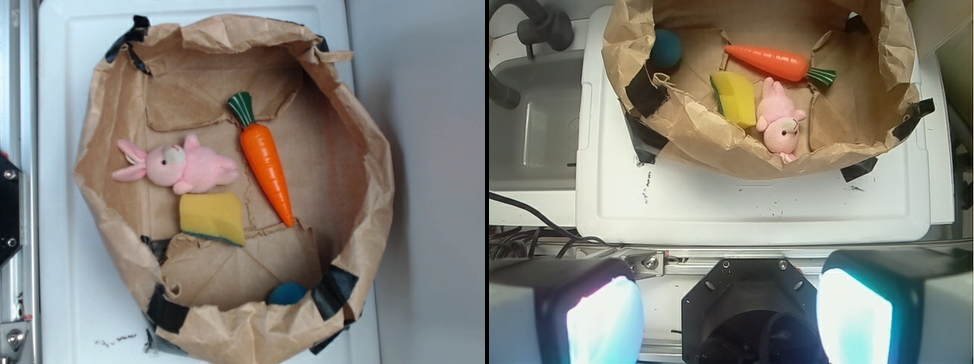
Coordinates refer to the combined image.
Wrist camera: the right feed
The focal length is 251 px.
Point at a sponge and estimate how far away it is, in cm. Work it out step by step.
Location: (735, 99)
Endpoints: (728, 71), (746, 127)
Size in the image = sqrt((746 - 728)^2 + (127 - 71)^2) = 59 px
Actual size: about 5.9 cm
Distance from the camera = focal length * actual size / size in the image = 251 * 5.9 / 59 = 25.1 cm
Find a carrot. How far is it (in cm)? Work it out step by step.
Location: (774, 61)
Endpoints: (726, 46), (834, 79)
Size in the image = sqrt((834 - 726)^2 + (79 - 46)^2) = 113 px
Actual size: about 12.4 cm
Distance from the camera = focal length * actual size / size in the image = 251 * 12.4 / 113 = 27.5 cm
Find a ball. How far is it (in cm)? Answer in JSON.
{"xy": [666, 47], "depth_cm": 25.9}
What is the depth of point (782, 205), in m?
0.275
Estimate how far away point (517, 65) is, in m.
0.301
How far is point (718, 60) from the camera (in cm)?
28.4
